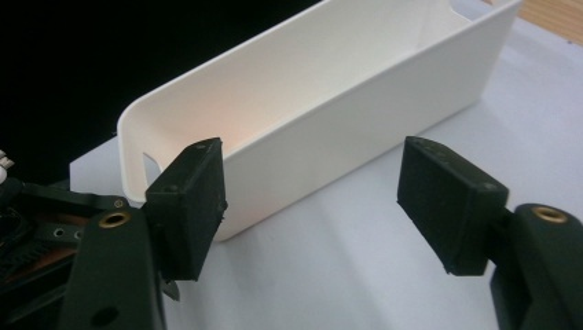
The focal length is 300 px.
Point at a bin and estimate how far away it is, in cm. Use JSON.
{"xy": [356, 103], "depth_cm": 18.7}
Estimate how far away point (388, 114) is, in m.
0.211
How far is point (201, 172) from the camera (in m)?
0.083
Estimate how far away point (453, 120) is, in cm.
25.5
